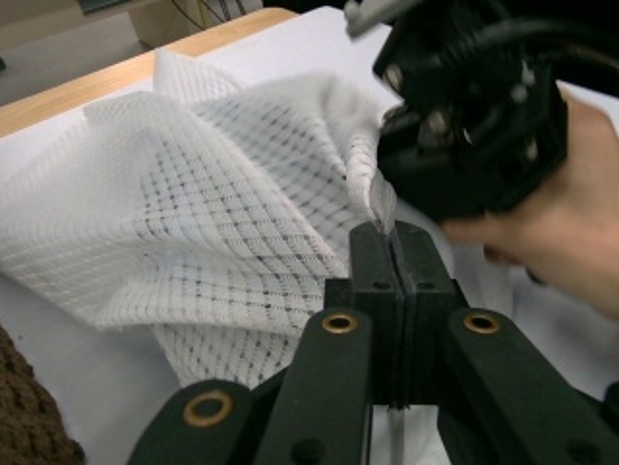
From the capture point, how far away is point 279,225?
13.5cm

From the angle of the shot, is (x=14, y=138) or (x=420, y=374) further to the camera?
(x=14, y=138)

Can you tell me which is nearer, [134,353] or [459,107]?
[459,107]

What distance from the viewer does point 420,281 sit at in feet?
0.258

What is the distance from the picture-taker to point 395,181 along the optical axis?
0.169 meters

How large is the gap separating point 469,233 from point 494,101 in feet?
0.182

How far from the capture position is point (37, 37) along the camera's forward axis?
1.212 metres

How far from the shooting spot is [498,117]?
13.7 centimetres

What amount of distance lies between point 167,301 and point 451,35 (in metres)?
0.134

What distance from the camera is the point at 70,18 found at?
1237 millimetres

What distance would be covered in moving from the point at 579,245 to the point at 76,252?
8.88 inches

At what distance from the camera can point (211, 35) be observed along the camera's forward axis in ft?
1.719

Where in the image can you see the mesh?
[213, 223]

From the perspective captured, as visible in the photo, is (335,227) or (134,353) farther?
(134,353)

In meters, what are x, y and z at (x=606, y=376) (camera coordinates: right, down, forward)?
(0.143, 0.069, 0.190)

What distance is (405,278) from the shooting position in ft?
0.274

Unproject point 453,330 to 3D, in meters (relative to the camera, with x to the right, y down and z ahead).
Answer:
(0.024, 0.016, 0.067)

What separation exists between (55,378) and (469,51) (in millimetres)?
236
